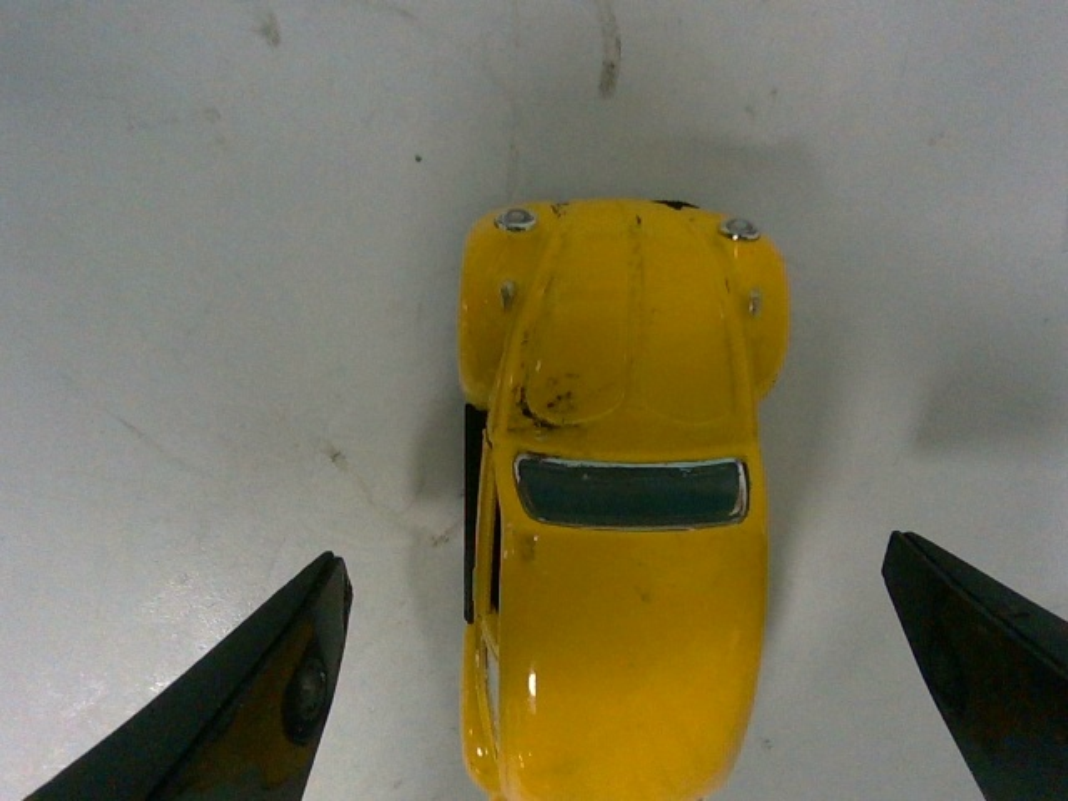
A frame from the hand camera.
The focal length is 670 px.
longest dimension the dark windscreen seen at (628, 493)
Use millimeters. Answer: ~29 millimeters
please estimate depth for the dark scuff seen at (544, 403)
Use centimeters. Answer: ~8.2 centimeters
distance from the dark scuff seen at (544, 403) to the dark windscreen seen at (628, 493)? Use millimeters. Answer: ~15 millimeters
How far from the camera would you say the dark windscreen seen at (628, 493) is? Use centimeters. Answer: ~8.1 centimeters
